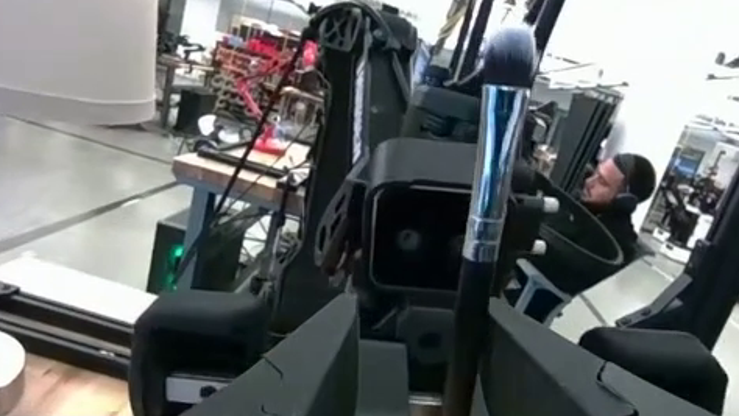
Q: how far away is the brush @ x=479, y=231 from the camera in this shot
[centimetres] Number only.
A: 9.1
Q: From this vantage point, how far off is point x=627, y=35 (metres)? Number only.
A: 4.341
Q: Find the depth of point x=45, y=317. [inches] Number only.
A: 21.9
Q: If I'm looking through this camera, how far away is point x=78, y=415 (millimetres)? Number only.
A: 445
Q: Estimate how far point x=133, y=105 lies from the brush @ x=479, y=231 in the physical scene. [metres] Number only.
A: 0.339
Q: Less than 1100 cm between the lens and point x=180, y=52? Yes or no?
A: Yes
